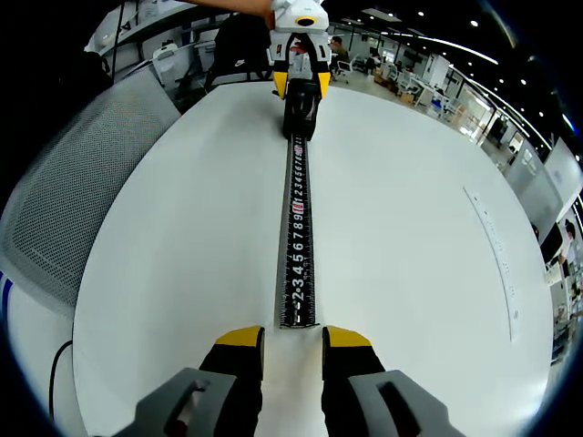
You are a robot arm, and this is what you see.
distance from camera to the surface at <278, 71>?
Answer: ~0.216 m
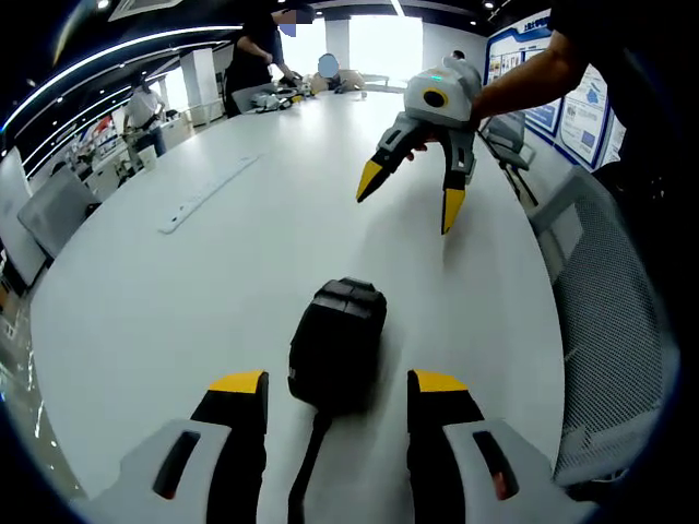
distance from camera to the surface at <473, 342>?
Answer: ~0.190 m
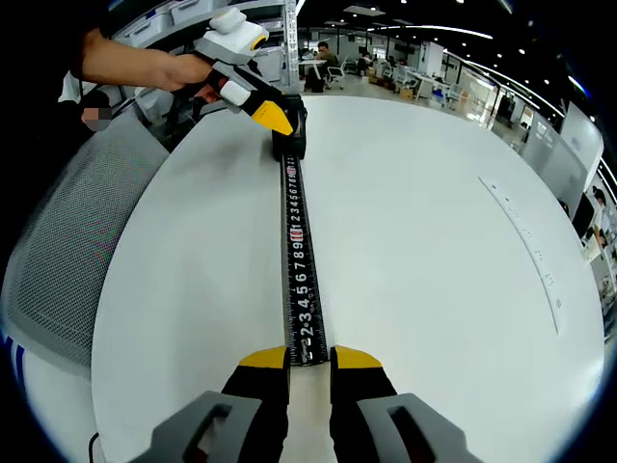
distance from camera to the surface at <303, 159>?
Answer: ~0.254 m
